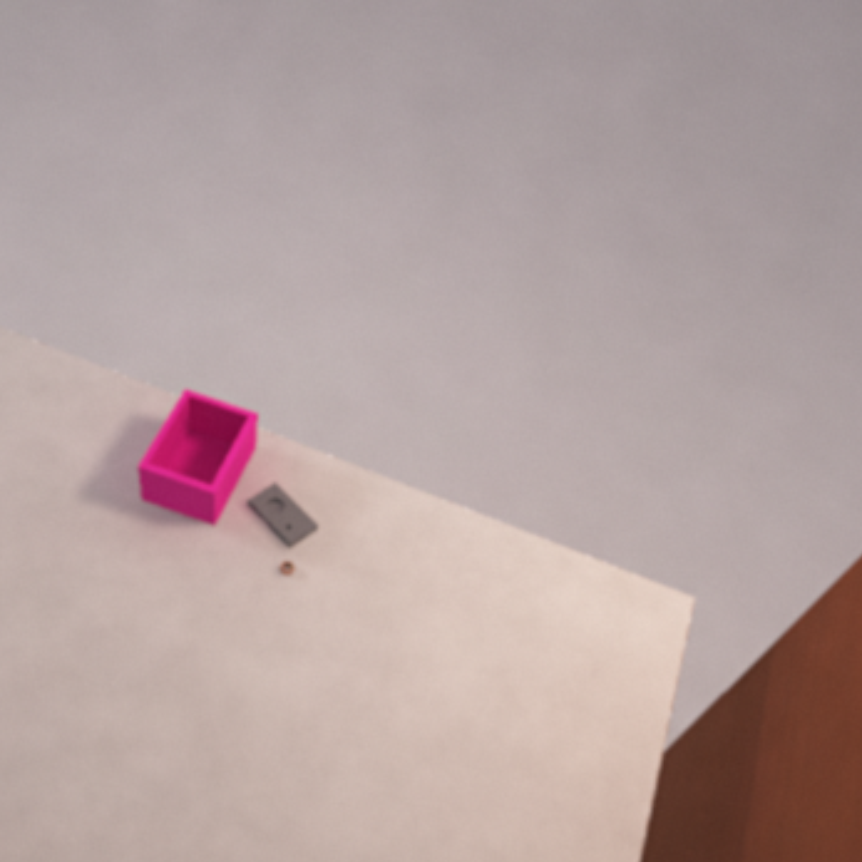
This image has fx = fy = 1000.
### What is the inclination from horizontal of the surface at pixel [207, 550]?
0 deg.

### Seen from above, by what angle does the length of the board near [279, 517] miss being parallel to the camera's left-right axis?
45 deg.

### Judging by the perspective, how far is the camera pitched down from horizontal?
50 deg.

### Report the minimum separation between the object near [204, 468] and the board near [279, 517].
20 millimetres.

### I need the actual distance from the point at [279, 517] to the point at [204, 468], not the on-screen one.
103 millimetres.

